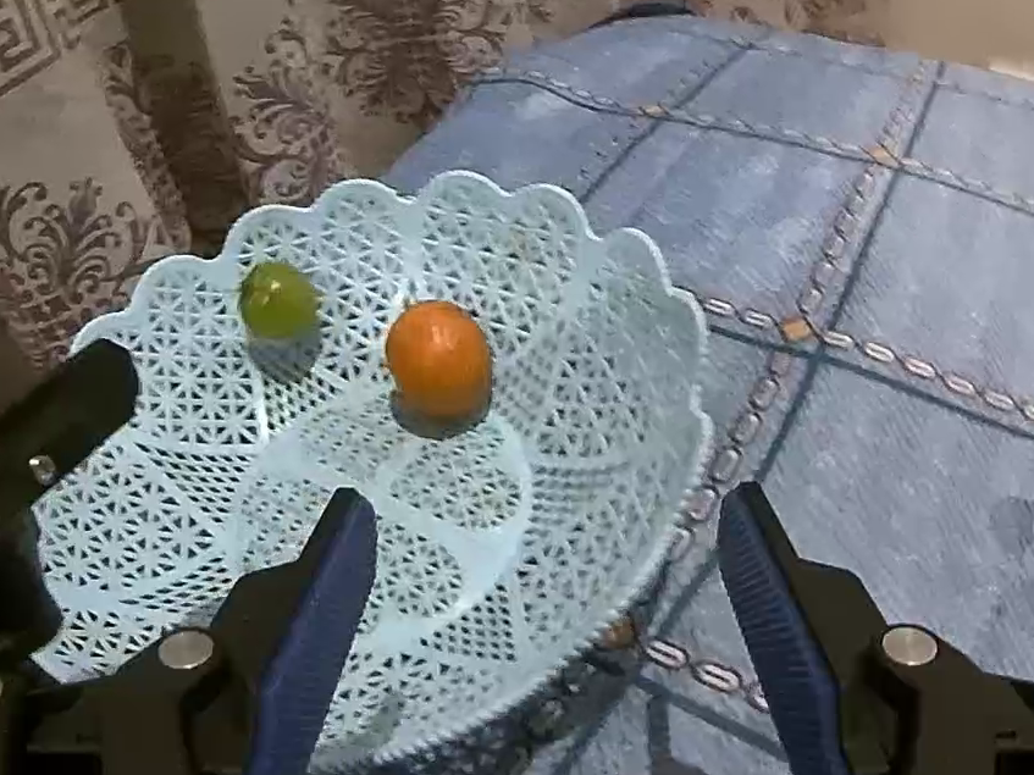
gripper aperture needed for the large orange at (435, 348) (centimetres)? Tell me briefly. Just about 3.2 centimeters.
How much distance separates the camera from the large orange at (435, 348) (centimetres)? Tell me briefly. About 23.2 centimeters from the camera.
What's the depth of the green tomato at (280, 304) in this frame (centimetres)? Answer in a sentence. The camera is 25.6 centimeters from the green tomato at (280, 304).
